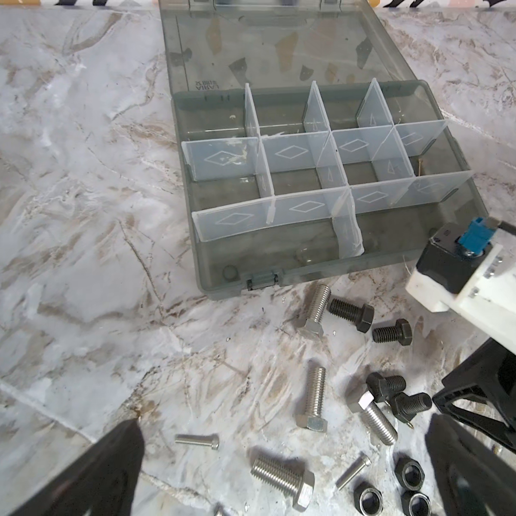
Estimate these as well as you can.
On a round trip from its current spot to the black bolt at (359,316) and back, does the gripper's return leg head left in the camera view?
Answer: yes
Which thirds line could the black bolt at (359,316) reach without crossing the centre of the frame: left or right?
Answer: right
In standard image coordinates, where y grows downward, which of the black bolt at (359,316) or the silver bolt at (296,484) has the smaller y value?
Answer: the black bolt
